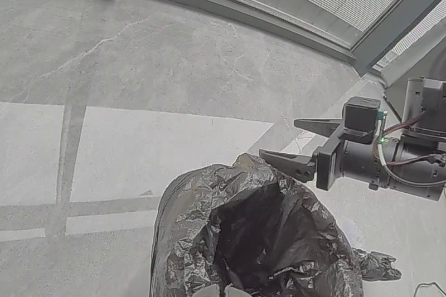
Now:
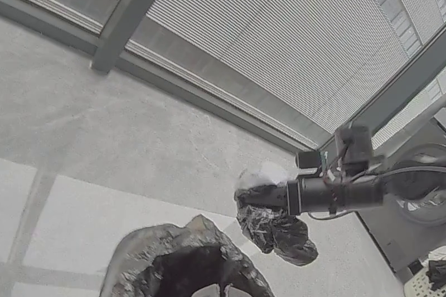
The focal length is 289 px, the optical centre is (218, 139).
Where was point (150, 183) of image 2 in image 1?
[183, 108]
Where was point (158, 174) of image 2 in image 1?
[190, 96]
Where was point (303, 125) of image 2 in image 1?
[328, 21]
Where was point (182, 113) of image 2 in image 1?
[204, 25]
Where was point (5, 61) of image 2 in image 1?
[0, 10]
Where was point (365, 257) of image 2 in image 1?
hidden
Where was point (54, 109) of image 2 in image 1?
[64, 48]
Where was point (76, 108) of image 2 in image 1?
[88, 42]
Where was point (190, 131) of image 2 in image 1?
[215, 44]
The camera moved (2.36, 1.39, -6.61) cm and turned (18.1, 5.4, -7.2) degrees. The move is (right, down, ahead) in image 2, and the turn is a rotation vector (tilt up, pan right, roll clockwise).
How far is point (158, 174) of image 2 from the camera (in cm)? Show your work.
In image 1: (190, 96)
Lens distortion: small
Without the rotation = (190, 96) rotated by (-18.1, -5.4, 7.2) degrees = (162, 183)
Disparity in y = 183 − 174 = 9 px, too small to triangulate
Depth ≈ 77.5 cm
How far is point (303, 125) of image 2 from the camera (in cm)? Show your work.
In image 1: (328, 21)
Lens distortion: too large to triangulate
Depth ≈ 167.5 cm
